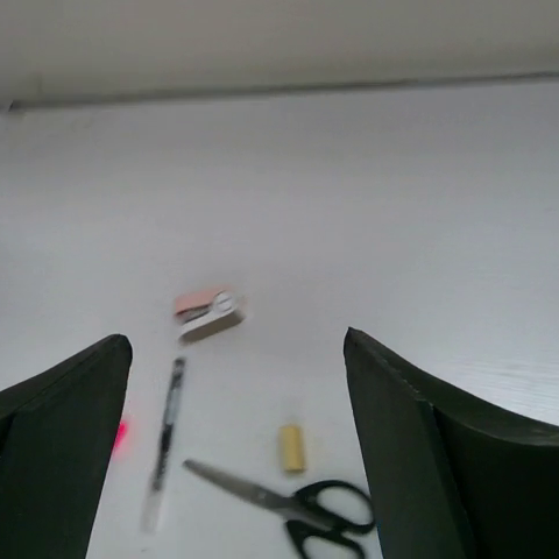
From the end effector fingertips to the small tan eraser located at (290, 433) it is twenty-three centimetres.
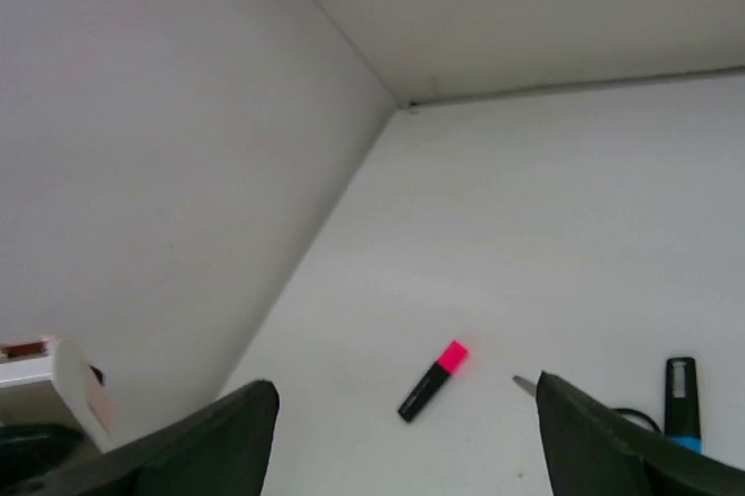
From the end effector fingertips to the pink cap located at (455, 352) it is forty-three centimetres.
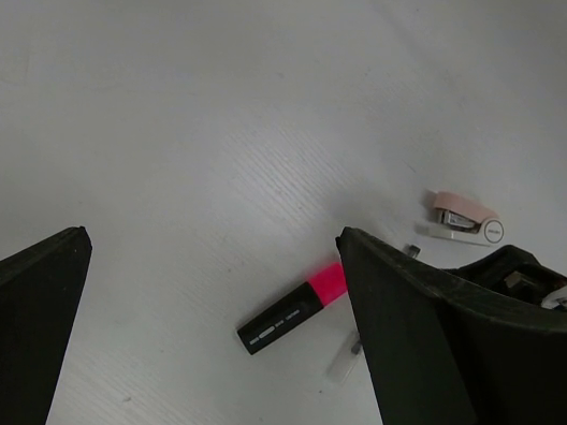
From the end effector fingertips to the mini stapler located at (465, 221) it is thirty-one centimetres.
